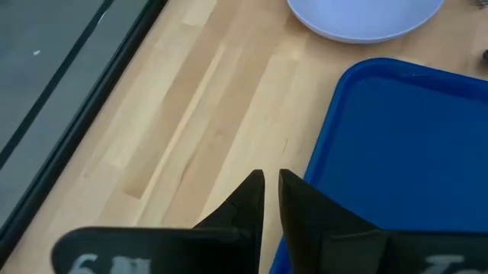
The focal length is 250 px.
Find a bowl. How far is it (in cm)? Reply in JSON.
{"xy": [351, 21], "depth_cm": 42.9}
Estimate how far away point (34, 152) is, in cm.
135.6
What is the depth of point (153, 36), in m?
0.475
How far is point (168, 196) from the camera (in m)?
0.365
